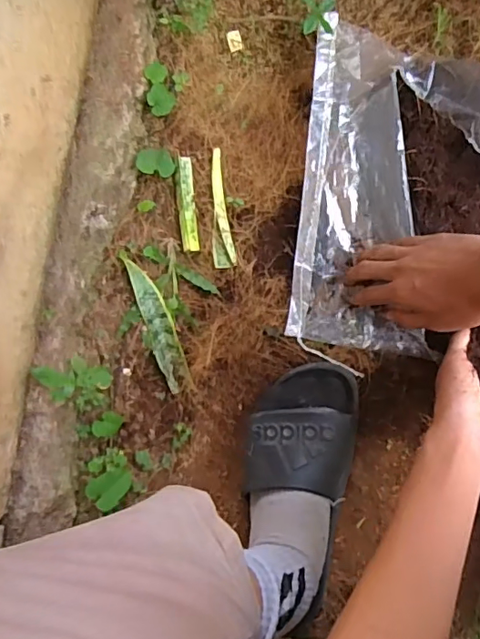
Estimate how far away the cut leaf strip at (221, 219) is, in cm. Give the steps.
Edge pixels: (213, 149), (231, 267)
True size ≈ 13.6 cm
Apparent size = sqrt((231 - 213)^2 + (267 - 149)^2) = 119 px
Focal length ≈ 520 px
Distance = focal length * true size / apparent size = 520 * 13.6 / 119 = 59.4 cm
